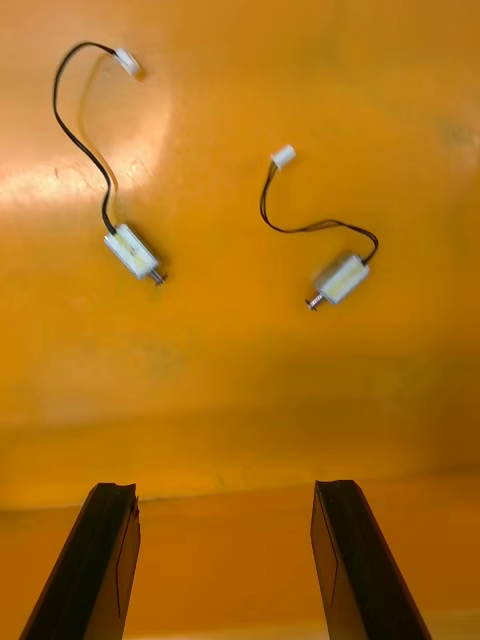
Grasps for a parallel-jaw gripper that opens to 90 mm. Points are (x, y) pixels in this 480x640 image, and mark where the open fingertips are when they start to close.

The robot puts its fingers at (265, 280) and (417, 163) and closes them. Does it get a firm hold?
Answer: No

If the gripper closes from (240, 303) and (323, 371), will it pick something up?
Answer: No

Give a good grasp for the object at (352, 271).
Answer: [[305, 255], [356, 305]]

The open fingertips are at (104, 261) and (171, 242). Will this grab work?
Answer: Yes

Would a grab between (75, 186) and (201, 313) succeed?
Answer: Yes

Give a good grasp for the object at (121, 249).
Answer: [[111, 278], [172, 228]]

